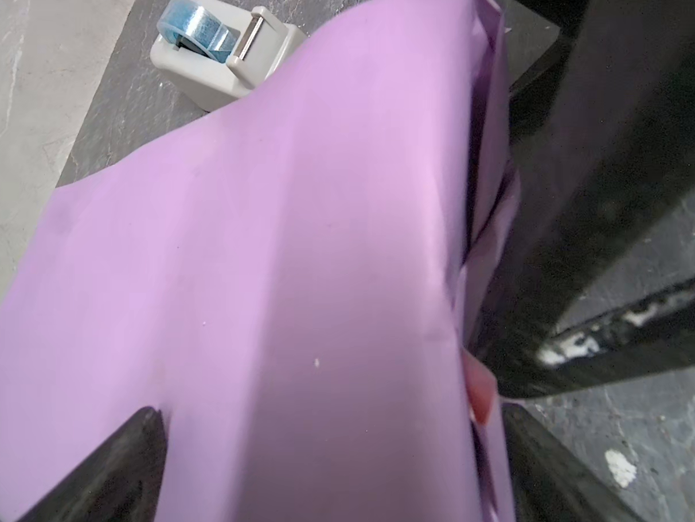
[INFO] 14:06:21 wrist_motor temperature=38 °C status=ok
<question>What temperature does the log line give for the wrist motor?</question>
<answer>38 °C</answer>
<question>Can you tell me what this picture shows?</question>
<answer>A large, smooth purple sheet or wrapping fills most of the view, with a tape dispenser behind it, black bars to the right and a scuffed dark surface underneath.</answer>
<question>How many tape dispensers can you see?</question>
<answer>There is one tape dispenser.</answer>
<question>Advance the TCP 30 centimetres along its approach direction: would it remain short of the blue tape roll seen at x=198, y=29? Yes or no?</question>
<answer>no</answer>
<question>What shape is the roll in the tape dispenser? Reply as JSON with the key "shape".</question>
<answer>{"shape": "round"}</answer>
